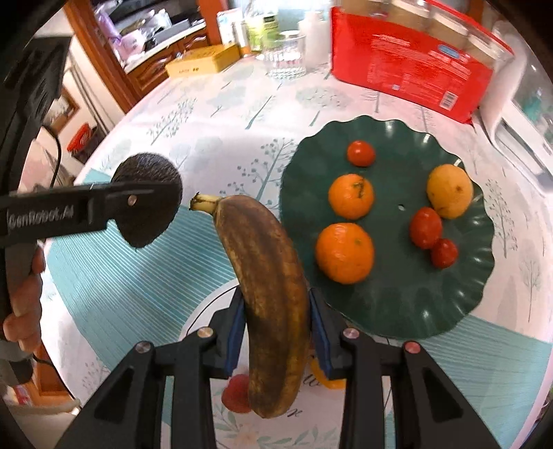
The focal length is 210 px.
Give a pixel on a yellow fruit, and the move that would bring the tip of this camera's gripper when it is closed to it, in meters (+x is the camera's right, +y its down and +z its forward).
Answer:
(449, 191), offset (0.161, -0.080, 0.017)

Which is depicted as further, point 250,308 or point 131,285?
point 131,285

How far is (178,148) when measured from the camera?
0.264 metres

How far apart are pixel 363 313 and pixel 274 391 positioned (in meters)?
0.087

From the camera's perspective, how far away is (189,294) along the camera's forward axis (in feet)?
0.606

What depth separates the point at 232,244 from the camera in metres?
0.107

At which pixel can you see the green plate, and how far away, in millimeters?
[391, 304], 151 millimeters

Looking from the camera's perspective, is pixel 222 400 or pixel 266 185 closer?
pixel 222 400

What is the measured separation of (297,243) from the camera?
0.547 feet

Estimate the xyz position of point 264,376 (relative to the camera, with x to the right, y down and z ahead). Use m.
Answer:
(-0.007, 0.075, 0.096)

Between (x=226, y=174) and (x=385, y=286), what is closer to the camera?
(x=385, y=286)

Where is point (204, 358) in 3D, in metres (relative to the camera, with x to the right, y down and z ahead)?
(-0.027, 0.046, 0.067)

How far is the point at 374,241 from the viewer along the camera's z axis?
6.97 inches

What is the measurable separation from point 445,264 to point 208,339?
0.630 feet

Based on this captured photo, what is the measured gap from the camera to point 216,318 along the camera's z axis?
3.52 inches

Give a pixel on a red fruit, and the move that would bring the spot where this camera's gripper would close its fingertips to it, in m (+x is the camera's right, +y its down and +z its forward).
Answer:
[236,394], offset (-0.032, 0.081, -0.005)

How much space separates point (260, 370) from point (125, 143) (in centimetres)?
43.9

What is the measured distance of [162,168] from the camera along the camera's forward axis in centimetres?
13.4

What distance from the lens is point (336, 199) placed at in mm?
169

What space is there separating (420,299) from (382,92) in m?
0.342
